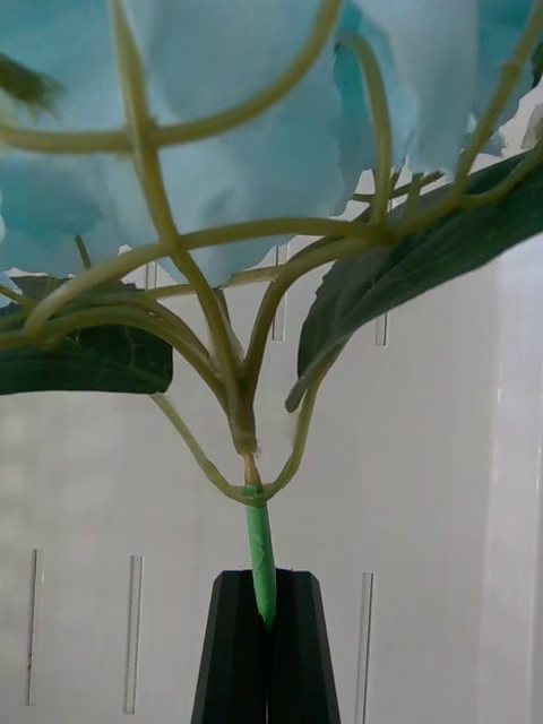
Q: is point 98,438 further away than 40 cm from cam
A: No.
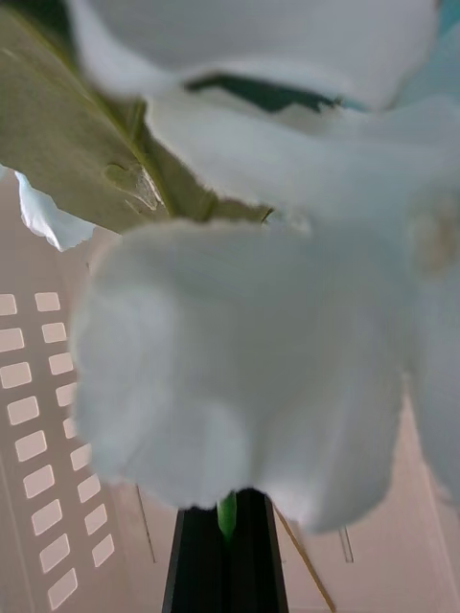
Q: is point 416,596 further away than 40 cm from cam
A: No.
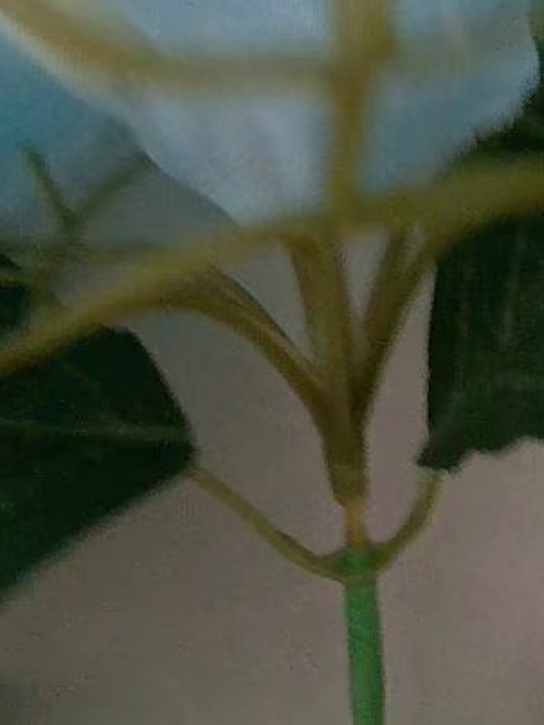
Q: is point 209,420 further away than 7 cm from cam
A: Yes.
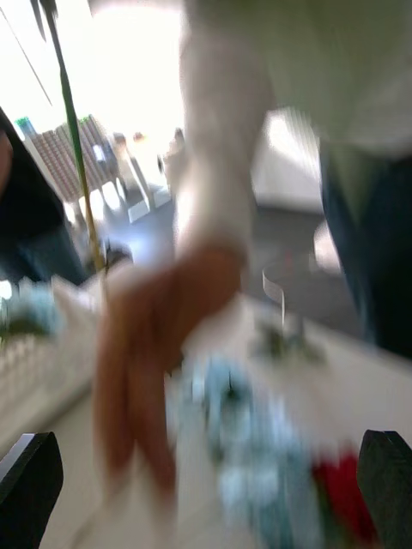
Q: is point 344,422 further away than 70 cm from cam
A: No.
